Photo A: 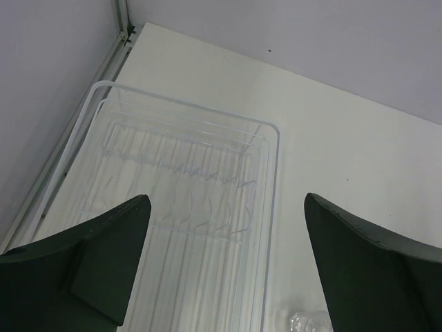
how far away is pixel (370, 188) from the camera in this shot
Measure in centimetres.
Around 58.2 centimeters
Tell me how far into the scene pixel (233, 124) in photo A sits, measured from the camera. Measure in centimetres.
Around 57.4 centimeters
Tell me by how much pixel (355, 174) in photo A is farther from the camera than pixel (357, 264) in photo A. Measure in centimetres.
Around 50.1 centimeters
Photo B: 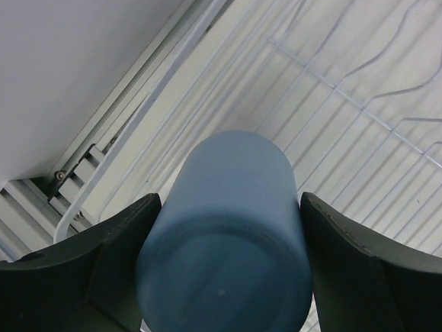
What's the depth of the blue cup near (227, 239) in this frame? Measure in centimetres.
Around 9.3 centimeters
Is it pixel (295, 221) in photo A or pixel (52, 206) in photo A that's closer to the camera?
Pixel (52, 206) in photo A
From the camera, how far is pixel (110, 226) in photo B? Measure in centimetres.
Around 10.2 centimeters
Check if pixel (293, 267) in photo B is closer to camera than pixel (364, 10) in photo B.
Yes
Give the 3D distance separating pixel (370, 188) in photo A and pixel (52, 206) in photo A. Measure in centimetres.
Around 61.8 centimeters
